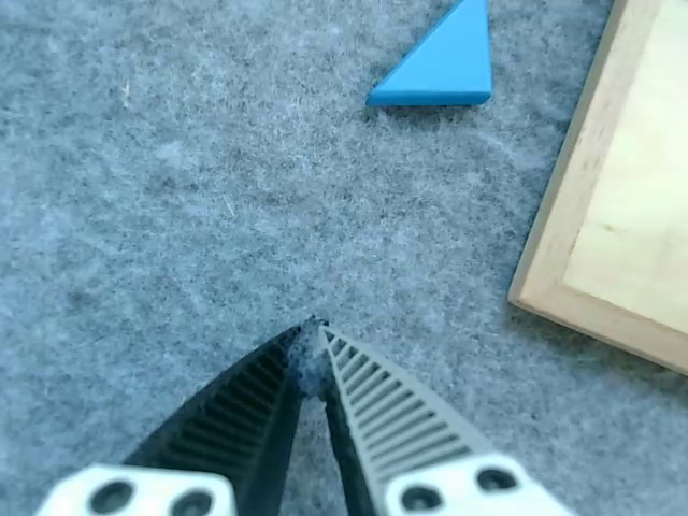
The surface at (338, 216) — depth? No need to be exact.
13 centimetres
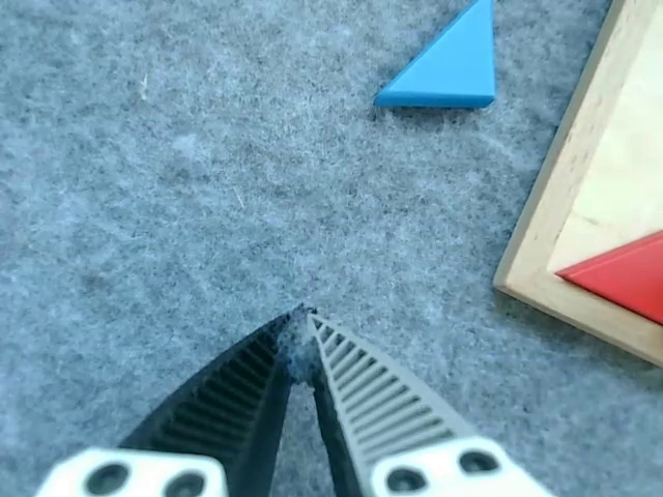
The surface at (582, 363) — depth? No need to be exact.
14 centimetres
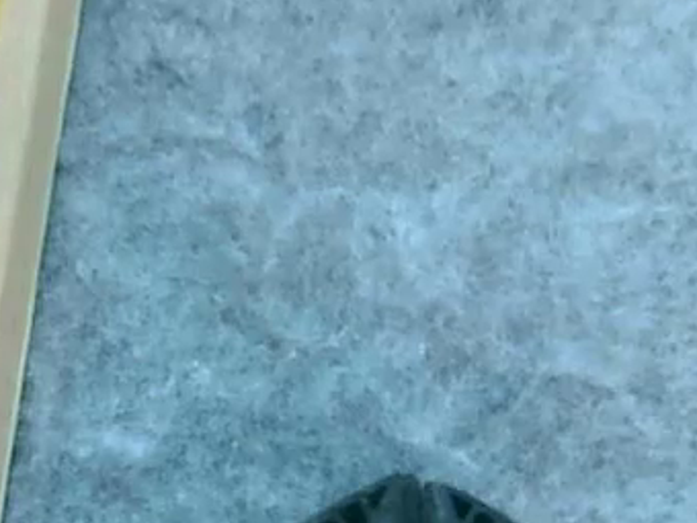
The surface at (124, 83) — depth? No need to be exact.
17 centimetres
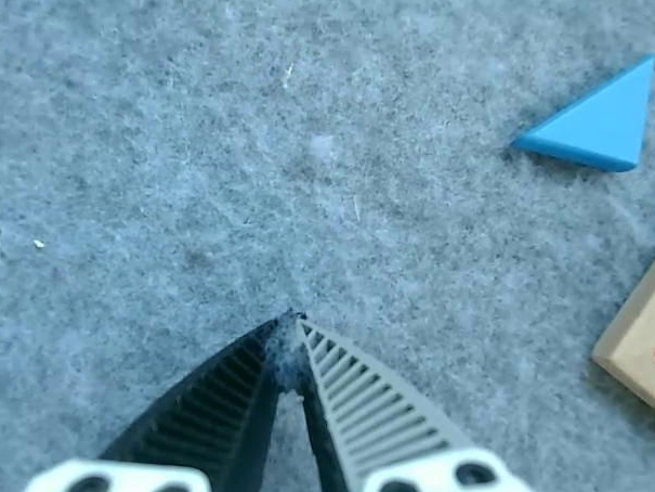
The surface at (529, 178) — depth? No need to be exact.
14 centimetres
